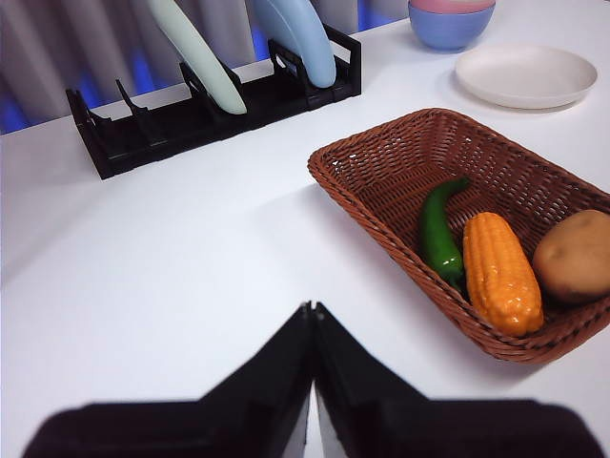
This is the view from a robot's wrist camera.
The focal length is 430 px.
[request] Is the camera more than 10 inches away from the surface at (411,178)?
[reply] yes
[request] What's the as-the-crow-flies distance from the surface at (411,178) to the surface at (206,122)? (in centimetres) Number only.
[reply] 29.9
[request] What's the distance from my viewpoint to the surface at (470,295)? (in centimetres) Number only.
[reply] 33.9
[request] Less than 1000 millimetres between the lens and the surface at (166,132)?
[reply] yes
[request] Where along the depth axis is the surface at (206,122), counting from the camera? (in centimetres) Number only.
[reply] 60.8
